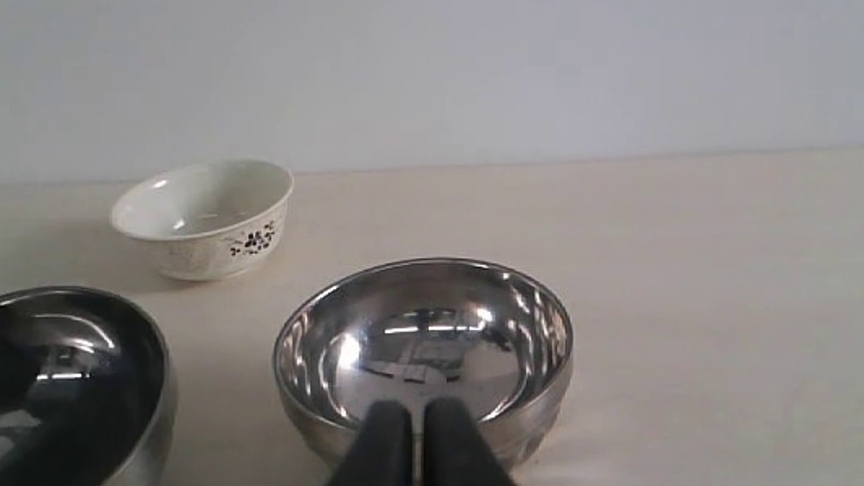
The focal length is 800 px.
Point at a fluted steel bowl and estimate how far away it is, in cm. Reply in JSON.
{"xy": [416, 332], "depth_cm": 41.1}
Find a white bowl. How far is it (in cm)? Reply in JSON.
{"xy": [203, 216], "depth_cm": 61.2}
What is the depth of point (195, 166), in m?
0.614
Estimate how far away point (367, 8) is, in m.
0.644
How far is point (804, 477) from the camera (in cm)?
36.4
